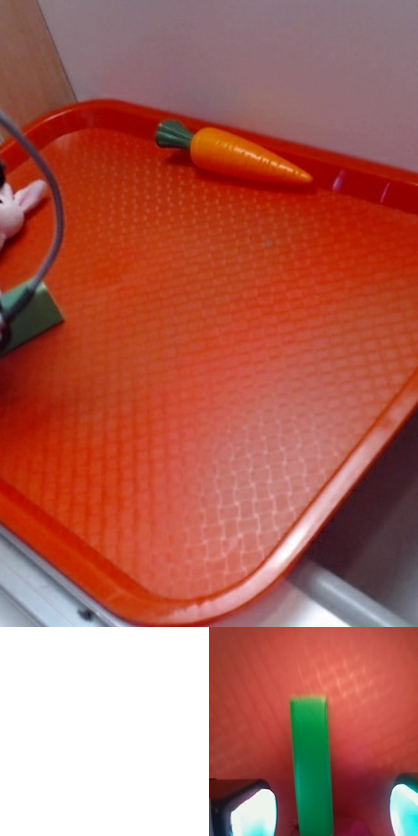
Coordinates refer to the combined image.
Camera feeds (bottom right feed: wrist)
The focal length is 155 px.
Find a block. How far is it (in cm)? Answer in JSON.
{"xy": [311, 768], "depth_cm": 7.8}
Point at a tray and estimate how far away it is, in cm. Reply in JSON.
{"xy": [395, 689], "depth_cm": 9.4}
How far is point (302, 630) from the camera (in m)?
0.09
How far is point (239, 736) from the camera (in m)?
0.10
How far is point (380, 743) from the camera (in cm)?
9.6
